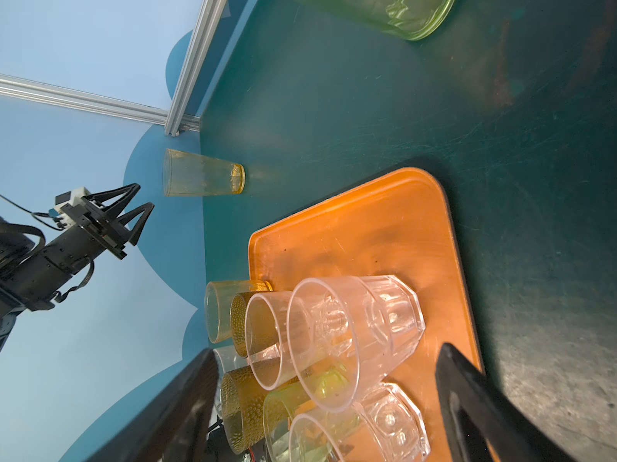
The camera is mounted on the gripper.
I'd like the distance from the camera to the orange-brown tray at 368,223. Reply in plain English.
=> Along the camera's viewing axis, the orange-brown tray at 368,223 is 0.267 meters out.
I'd like the distance from the camera to the spot at pixel 563,272. Reply in plain English.
=> Along the camera's viewing axis, the spot at pixel 563,272 is 0.150 meters out.
I'd like the distance from the camera to the spot at pixel 264,342. Reply in plain English.
=> Along the camera's viewing axis, the spot at pixel 264,342 is 0.308 meters out.
I'd like the distance from the camera to the spot at pixel 502,180. Reply in plain English.
=> Along the camera's viewing axis, the spot at pixel 502,180 is 0.172 meters out.
I'd like the distance from the camera to the spot at pixel 187,375. Reply in plain English.
=> Along the camera's viewing axis, the spot at pixel 187,375 is 0.082 meters out.
